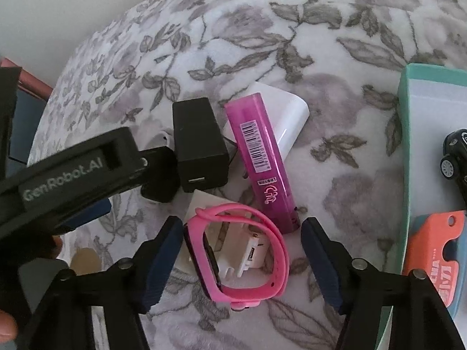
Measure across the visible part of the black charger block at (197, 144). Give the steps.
Physical size ≈ 3.0 cm
Edge pixels: (174, 148), (225, 140)
Size in pixels = √((225 − 174)² + (148 − 140)²) = 52 px
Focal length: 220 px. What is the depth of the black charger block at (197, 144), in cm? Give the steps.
Distance = focal length × physical size / size in pixels = 220 × 3.0 / 52 = 12.7 cm
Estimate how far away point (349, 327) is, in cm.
4.4
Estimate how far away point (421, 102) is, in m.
0.108
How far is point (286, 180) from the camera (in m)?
0.118
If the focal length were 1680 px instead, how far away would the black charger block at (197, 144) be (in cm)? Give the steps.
Distance = focal length × physical size / size in pixels = 1680 × 3.0 / 52 = 96.9 cm
